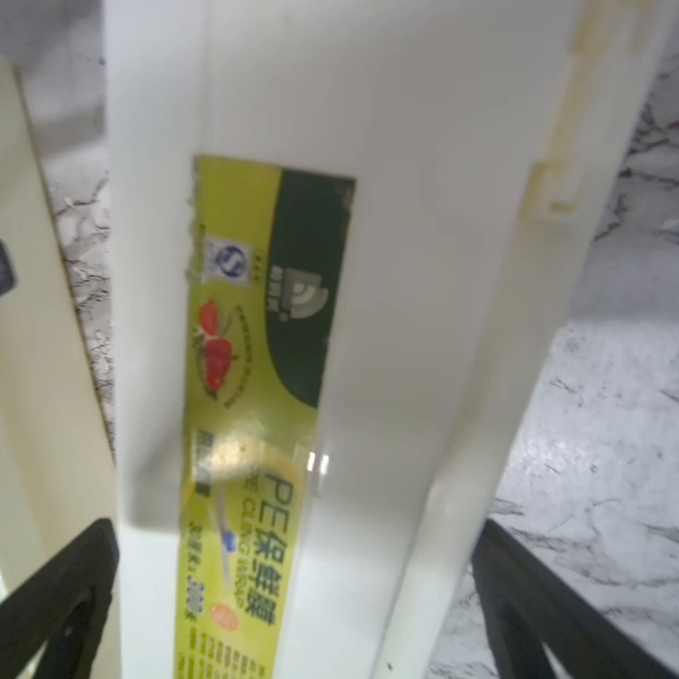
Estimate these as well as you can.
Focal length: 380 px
Relative to the gripper, where exactly is the yellow label @ <270, 230>: left/right, above/below, ahead/behind? A rough figure will do. Don't use digits.
=> left: one centimetre, then up: seven centimetres, then forward: zero centimetres
